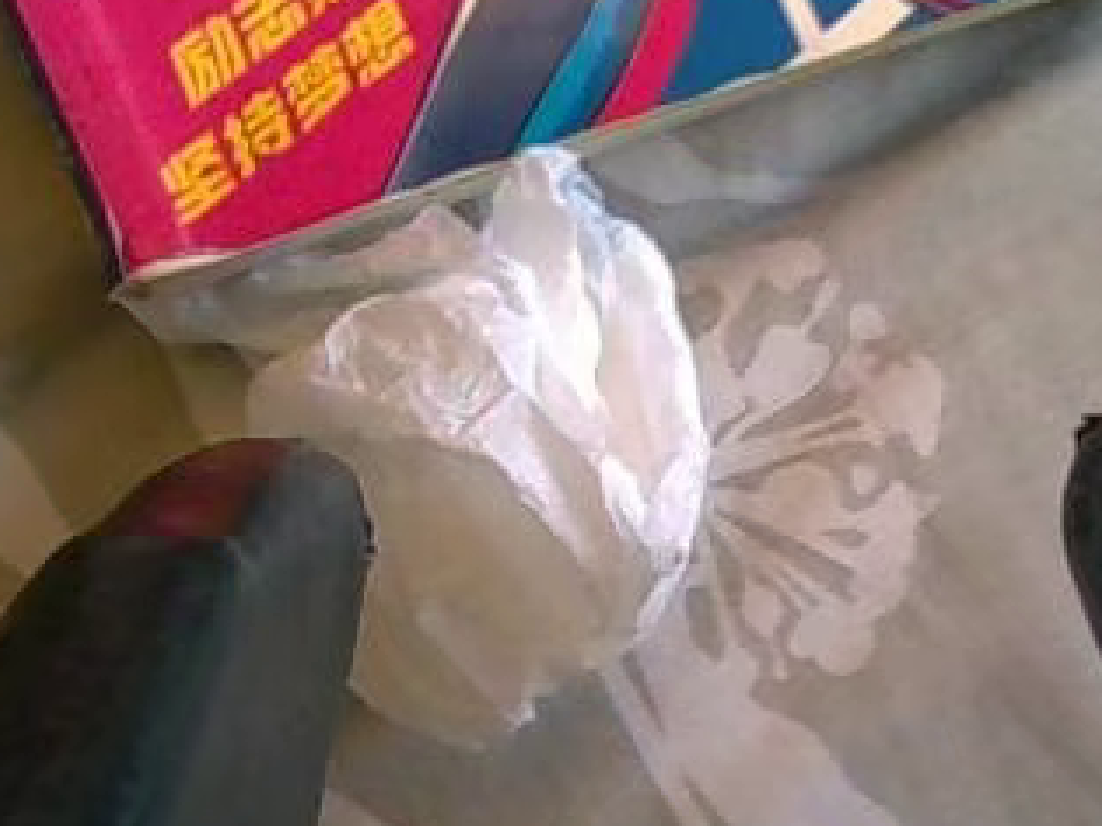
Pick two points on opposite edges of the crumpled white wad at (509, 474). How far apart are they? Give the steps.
Physical size ≈ 4.1 cm
Opposite edges: (378, 295), (632, 642)
Apparent size = √((632 - 378)² + (642 - 295)²) = 430 px
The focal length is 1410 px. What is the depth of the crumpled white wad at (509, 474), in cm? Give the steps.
Depth = focal length × physical size / apparent size = 1410 × 4.1 / 430 = 13.4 cm
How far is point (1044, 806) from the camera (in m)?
0.17
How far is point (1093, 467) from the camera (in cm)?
10.4
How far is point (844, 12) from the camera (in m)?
0.14
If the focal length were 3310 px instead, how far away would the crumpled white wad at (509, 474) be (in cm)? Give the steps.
Depth = focal length × physical size / apparent size = 3310 × 4.1 / 430 = 31.6 cm
